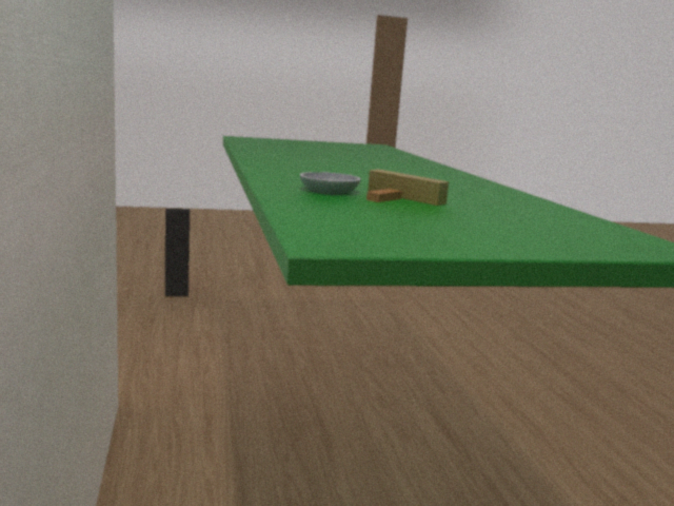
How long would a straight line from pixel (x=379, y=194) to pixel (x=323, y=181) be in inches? 3.5 inches
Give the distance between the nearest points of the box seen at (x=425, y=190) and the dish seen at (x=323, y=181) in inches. 0.9 inches
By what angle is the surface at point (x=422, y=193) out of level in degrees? 90 deg
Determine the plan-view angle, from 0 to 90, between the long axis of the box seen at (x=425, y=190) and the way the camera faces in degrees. 47 deg
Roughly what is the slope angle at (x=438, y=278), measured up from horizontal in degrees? 90 deg
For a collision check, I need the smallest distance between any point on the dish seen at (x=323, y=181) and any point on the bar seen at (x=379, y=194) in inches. 1.3 inches
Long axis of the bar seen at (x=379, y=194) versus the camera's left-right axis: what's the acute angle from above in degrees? 51 deg
